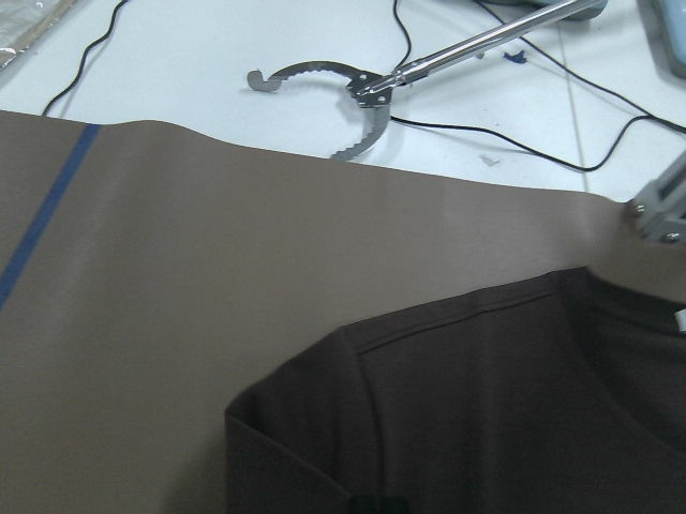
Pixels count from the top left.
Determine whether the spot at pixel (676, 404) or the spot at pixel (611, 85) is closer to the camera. the spot at pixel (676, 404)
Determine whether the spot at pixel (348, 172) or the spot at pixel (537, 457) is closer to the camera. the spot at pixel (537, 457)
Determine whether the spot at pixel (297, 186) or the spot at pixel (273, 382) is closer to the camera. the spot at pixel (273, 382)
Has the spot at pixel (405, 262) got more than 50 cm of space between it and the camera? no
